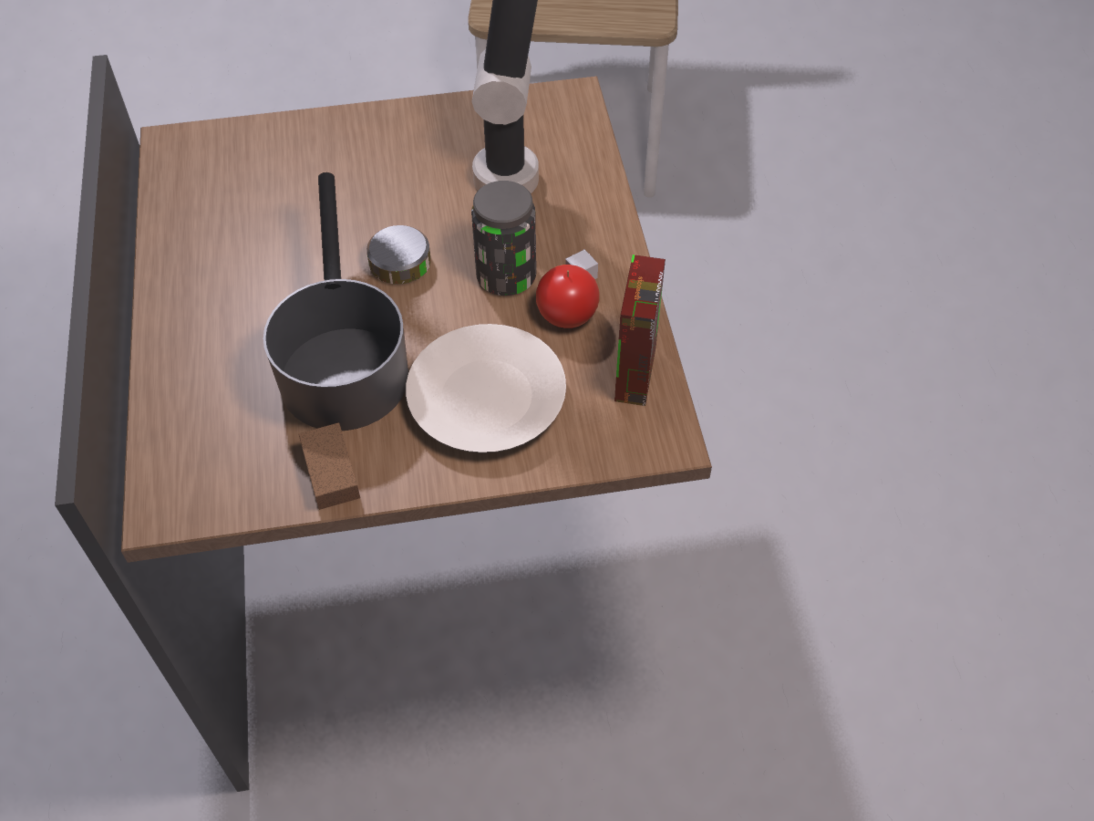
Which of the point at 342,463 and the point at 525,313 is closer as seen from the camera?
the point at 342,463

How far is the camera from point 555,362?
5.048 ft

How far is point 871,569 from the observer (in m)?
2.288

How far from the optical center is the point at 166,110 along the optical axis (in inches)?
120.59

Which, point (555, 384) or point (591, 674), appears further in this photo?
point (591, 674)

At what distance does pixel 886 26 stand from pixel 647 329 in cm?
221.3

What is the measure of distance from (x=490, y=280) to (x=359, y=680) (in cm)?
89.5

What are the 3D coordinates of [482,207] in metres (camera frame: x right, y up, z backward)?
(-0.081, 0.257, -1.535)

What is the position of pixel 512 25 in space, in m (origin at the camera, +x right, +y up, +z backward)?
(-0.043, 0.480, -1.515)

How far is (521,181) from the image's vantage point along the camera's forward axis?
1.716 meters

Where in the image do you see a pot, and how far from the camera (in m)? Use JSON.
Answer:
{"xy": [336, 341], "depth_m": 1.585}

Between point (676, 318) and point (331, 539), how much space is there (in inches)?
35.07

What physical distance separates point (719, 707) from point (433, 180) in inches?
41.03

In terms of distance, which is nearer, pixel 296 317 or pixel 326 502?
pixel 326 502

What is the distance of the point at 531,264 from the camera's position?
5.277 ft

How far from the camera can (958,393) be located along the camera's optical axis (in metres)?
2.530

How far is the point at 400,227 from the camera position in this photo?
5.457ft

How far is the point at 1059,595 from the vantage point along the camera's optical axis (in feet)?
7.399

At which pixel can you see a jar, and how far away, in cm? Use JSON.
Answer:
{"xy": [504, 237], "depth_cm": 153.9}
